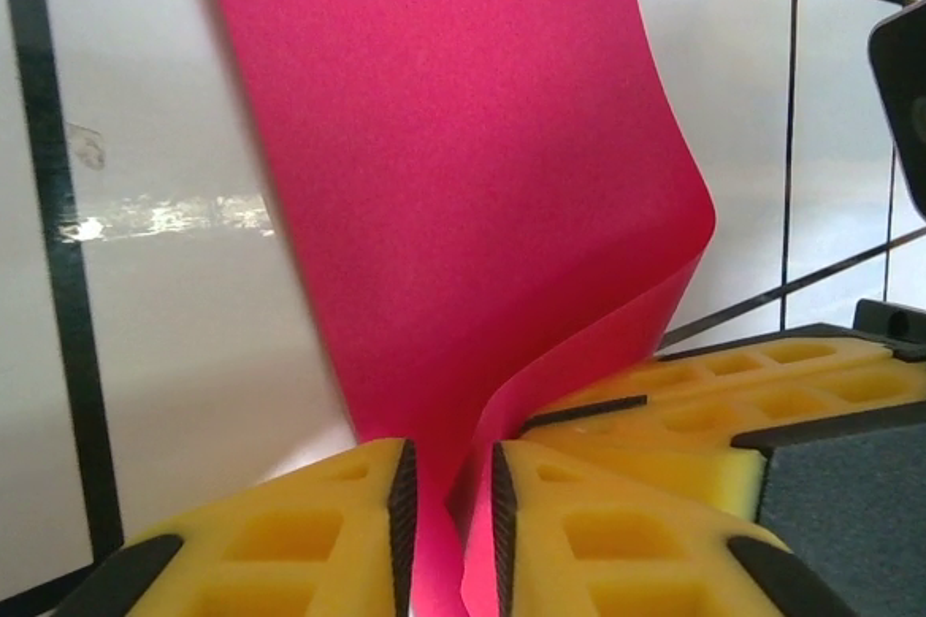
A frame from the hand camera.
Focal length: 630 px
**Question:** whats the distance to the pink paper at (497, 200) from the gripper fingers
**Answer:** 0.049 m

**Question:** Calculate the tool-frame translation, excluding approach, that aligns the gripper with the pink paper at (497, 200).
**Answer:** right 0.008 m, up 0.026 m

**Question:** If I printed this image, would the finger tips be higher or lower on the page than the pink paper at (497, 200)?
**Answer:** lower

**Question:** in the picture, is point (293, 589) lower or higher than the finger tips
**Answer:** lower

